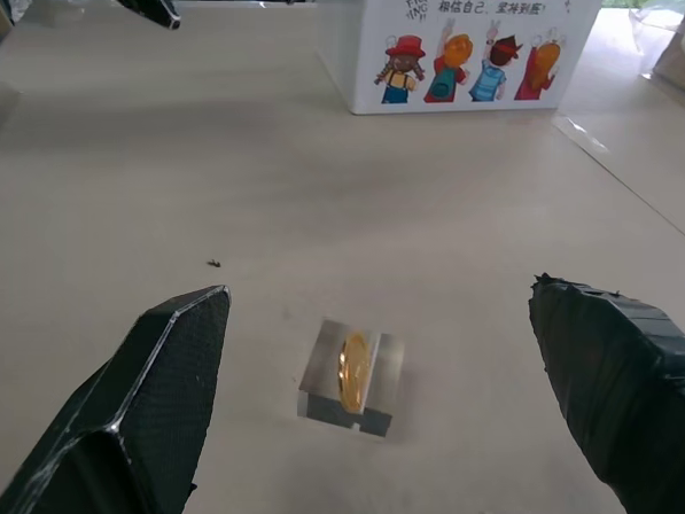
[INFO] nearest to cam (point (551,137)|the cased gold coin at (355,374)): The cased gold coin at (355,374)
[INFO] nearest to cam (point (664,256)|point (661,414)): Point (661,414)
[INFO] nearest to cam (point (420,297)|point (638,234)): Point (420,297)
